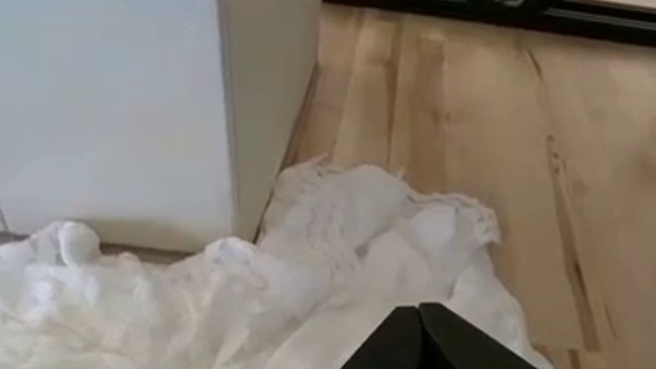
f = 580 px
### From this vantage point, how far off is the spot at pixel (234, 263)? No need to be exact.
About 30 centimetres from the camera.

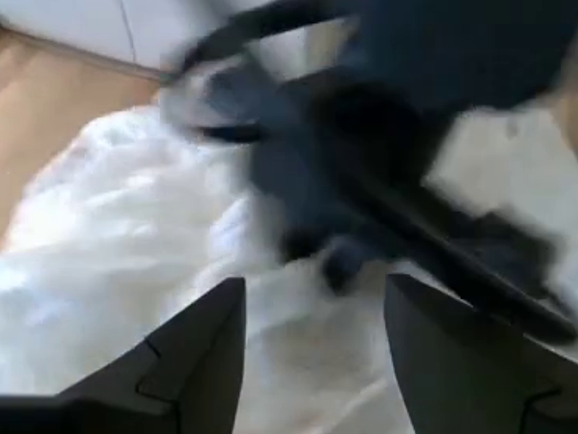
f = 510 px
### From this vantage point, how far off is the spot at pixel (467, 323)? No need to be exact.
About 8 centimetres from the camera.

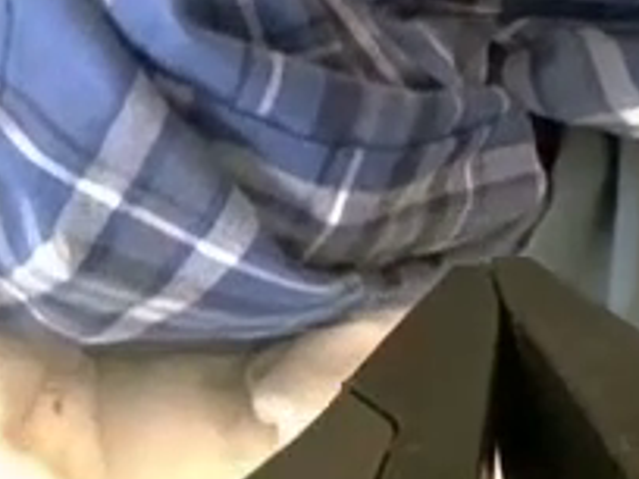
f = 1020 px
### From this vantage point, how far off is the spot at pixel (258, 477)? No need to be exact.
About 6 centimetres from the camera.

